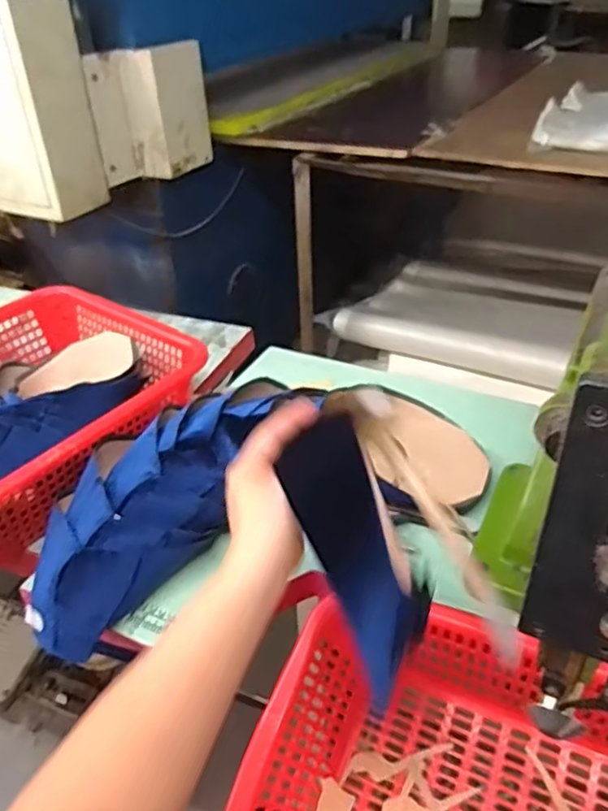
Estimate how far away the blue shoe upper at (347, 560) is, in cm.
43.0
